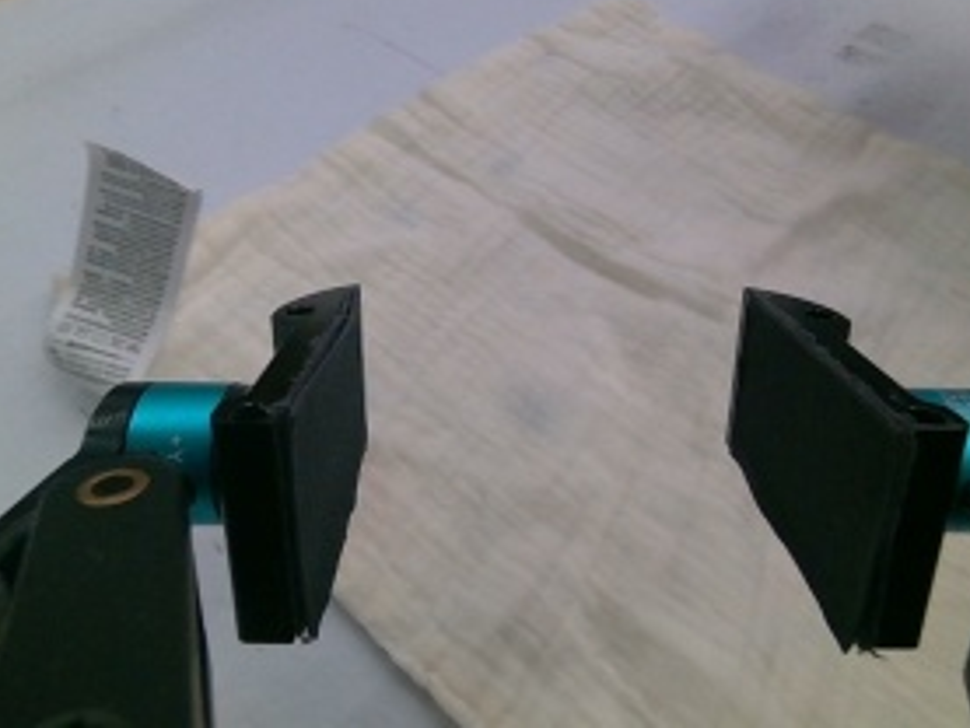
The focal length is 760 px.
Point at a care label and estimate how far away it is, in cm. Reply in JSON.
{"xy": [117, 264], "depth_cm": 20.8}
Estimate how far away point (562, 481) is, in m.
0.217
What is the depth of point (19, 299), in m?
0.232
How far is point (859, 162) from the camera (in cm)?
33.7
